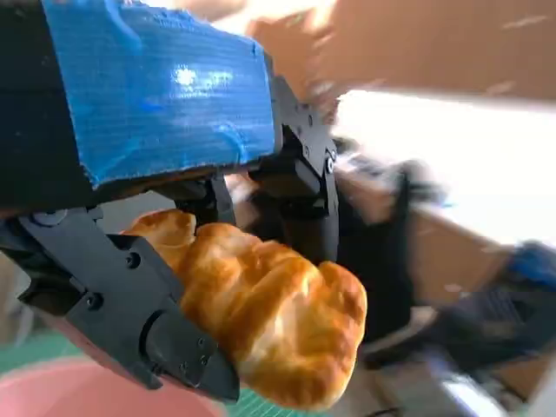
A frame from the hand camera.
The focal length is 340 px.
The actual distance between the spot at pixel (95,373) and the spot at pixel (175,399) is close to 0.067 metres.
The spot at pixel (121,382) lies at roughly 0.275 metres from the camera.
The real-world distance between the spot at pixel (35,395) and the spot at pixel (121,382) is approximately 0.058 metres.
The estimated depth of the spot at pixel (95,373) from the camera is 0.273 metres.
The z-distance from the camera to the spot at pixel (128,387) is 0.275 metres.
Relative to the camera, the spot at pixel (35,395) sits at a depth of 0.249 metres.
